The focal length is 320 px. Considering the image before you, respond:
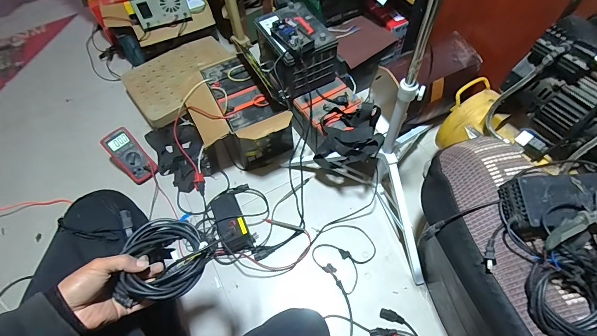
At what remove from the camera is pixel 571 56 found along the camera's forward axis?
0.614 meters

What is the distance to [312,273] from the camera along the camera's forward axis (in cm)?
90.1

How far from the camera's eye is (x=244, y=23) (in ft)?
4.164

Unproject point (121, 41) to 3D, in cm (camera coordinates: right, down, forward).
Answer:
(-67.7, -48.6, 120.4)

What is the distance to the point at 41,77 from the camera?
126.9cm

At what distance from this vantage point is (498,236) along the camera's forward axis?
1.887 ft

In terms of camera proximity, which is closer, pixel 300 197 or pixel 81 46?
pixel 300 197

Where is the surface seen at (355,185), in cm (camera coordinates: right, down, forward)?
(18.9, 6.0, 105.1)

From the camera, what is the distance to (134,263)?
0.448 metres

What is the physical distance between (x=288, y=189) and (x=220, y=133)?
0.944 feet

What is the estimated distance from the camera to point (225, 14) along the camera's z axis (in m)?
1.214

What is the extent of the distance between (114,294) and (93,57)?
1.237 m

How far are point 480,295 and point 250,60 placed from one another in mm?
926

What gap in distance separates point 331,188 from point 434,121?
43.9 centimetres

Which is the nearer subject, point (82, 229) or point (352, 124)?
point (82, 229)

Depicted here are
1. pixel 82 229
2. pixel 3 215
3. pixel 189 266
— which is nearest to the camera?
pixel 189 266

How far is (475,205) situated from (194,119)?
31.81 inches

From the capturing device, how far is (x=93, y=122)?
1209 mm

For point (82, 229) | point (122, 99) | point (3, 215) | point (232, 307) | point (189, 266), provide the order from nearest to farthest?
point (189, 266) < point (82, 229) < point (232, 307) < point (3, 215) < point (122, 99)

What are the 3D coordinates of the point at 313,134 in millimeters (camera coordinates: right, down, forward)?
(48, -110, 1037)

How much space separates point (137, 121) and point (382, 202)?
950mm

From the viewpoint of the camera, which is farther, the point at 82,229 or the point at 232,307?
the point at 232,307

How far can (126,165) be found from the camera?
103.0cm
